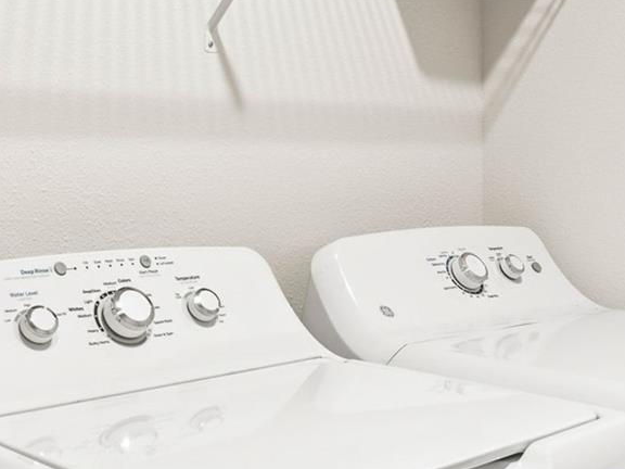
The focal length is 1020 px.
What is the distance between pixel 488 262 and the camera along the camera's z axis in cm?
176

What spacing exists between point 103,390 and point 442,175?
1029 millimetres

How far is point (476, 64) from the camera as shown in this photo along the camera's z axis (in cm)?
210

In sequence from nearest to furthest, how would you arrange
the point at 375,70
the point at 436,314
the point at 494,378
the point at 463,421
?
the point at 463,421 < the point at 494,378 < the point at 436,314 < the point at 375,70

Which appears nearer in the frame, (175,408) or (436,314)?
(175,408)

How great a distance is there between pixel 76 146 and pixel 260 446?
666 millimetres

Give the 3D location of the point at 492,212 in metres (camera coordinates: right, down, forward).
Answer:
(0.36, -0.05, 2.10)

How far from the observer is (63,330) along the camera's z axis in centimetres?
119

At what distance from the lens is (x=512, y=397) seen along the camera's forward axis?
114cm

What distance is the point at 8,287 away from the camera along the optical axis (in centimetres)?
117

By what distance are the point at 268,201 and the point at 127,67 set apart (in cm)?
35

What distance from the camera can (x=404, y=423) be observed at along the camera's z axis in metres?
1.03

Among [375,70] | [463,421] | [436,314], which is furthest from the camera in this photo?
[375,70]

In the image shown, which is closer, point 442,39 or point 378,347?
point 378,347

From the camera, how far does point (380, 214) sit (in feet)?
6.23

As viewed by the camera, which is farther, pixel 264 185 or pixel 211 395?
pixel 264 185

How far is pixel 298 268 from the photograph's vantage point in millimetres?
1756

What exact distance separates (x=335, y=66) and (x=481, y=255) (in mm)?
419

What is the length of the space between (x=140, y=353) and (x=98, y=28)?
0.51m

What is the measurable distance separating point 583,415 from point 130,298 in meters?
0.54

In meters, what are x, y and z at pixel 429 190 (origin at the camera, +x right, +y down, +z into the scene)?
(0.23, -0.09, 2.00)

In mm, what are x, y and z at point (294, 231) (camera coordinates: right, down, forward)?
(-32, -6, 1752)

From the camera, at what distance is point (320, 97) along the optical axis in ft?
5.88
